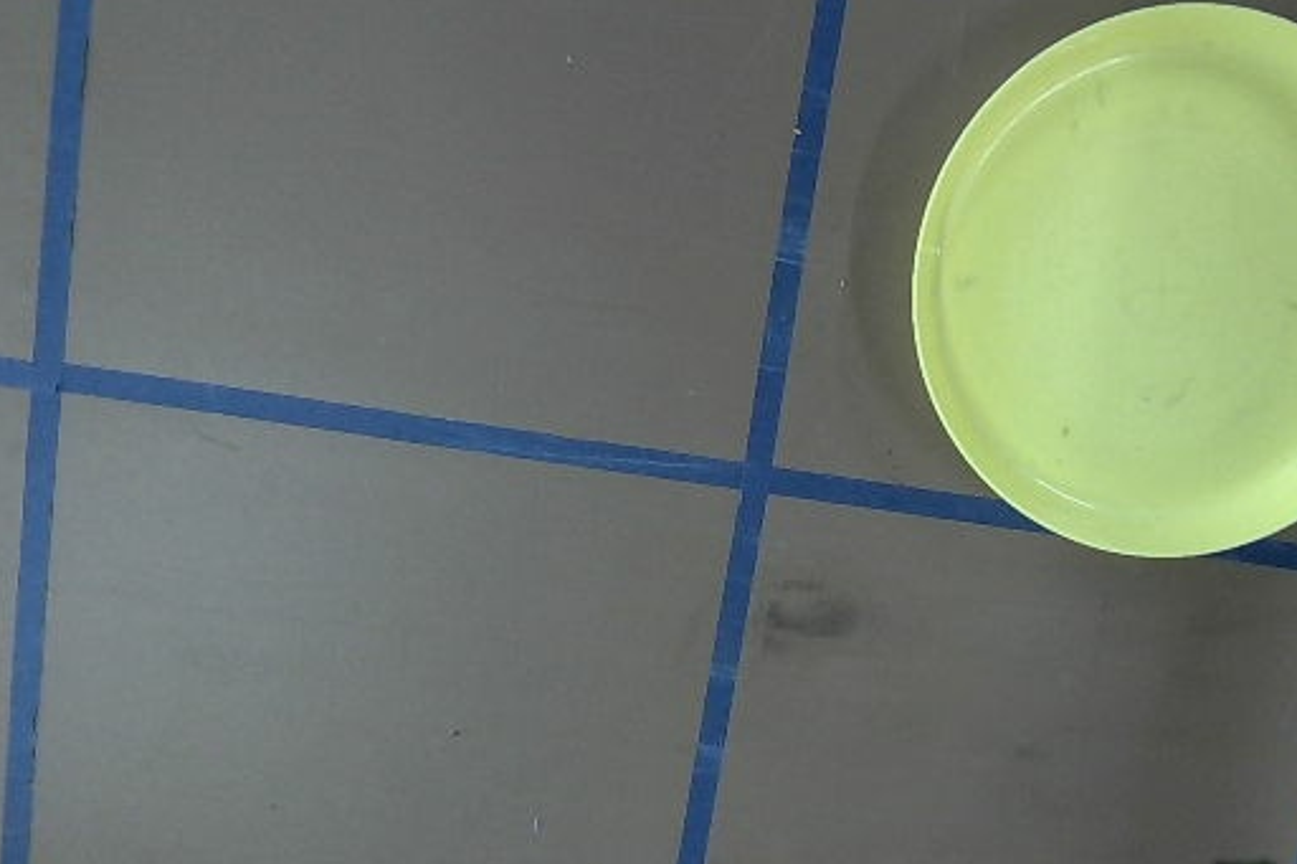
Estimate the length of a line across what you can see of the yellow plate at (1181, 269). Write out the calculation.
Physical span ≈ 18.5 cm
Edges: (1179, 6), (1179, 553)
Apparent span = 553 − 6 = 547 px
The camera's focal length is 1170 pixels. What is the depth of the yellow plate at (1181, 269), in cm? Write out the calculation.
Distance from the camera = focal length × physical span ÷ apparent span = 1170 × 18.5 ÷ 547 = 39.6 cm
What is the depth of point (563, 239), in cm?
39.8
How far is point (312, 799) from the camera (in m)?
0.43
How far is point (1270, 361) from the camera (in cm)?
41.6
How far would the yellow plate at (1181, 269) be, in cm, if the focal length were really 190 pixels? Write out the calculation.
Distance from the camera = focal length × physical span ÷ apparent span = 190 × 18.5 ÷ 547 = 6.4 cm
